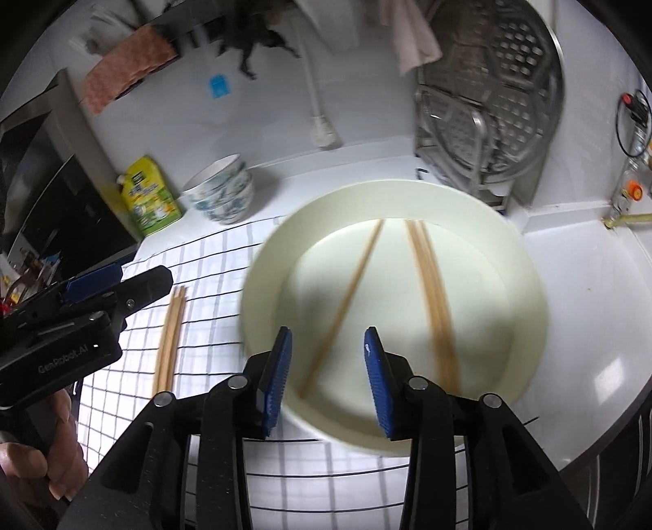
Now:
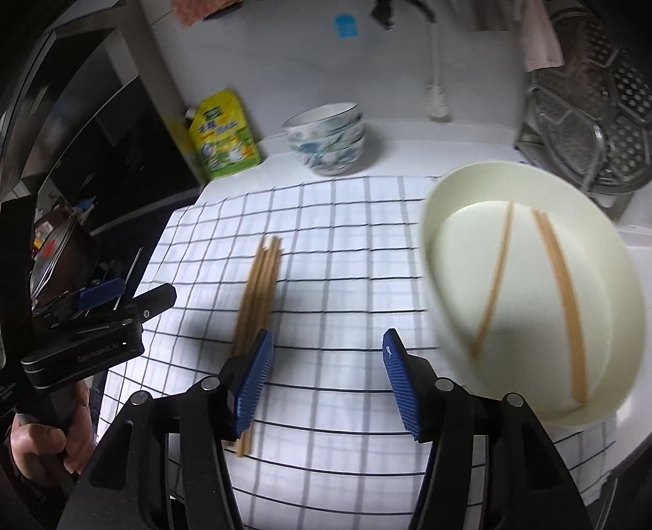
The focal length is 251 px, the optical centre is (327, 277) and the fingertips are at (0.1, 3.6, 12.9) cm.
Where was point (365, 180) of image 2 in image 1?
[248, 226]
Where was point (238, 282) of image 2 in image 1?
[158, 326]
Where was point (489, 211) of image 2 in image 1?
[355, 234]
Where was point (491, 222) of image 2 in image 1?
[353, 245]
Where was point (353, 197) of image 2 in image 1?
[240, 243]
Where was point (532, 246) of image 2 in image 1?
[398, 259]
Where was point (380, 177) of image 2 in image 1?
[260, 220]
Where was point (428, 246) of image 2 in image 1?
[282, 280]
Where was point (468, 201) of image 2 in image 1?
[330, 229]
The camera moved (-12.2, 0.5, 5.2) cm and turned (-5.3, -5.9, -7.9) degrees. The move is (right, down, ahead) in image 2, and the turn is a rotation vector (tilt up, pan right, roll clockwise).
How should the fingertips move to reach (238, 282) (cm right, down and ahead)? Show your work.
Match in image 1: (158, 326)
Lens distortion: too large to triangulate
Estimated depth ≈ 29.9 cm
Right of the camera ≈ -11.1 cm
Down from the camera ≈ 0.6 cm
From the fingertips = (right, down, depth) - fingertips = (-11.1, 0.6, 29.9) - (0.1, 3.6, 12.9) = (-11.2, -3.0, 17.0) cm
Is that point where the fingertips would close? no
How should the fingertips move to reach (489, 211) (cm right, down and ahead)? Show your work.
Match in image 1: (355, 234)
Lens distortion: too large to triangulate
Estimated depth ≈ 25.2 cm
Right of the camera ≈ 19.8 cm
Down from the camera ≈ -8.1 cm
From the fingertips = (right, down, depth) - fingertips = (19.8, -8.1, 25.2) - (0.1, 3.6, 12.9) = (19.7, -11.7, 12.3) cm
Is that point where the fingertips would close? no
